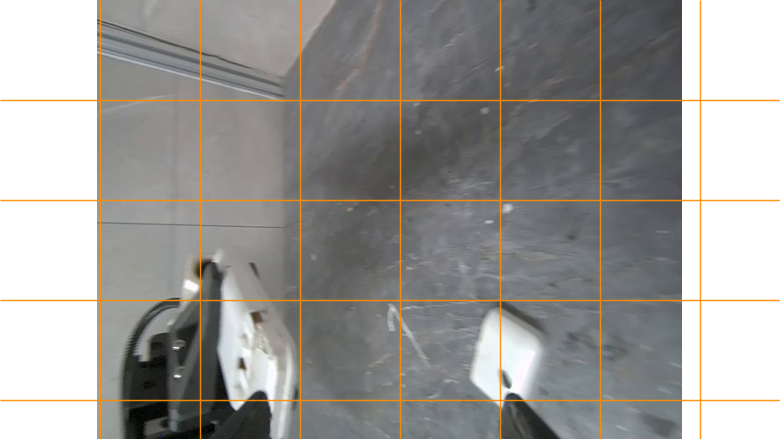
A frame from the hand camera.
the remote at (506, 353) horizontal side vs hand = right
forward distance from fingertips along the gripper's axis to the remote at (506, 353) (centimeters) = 8
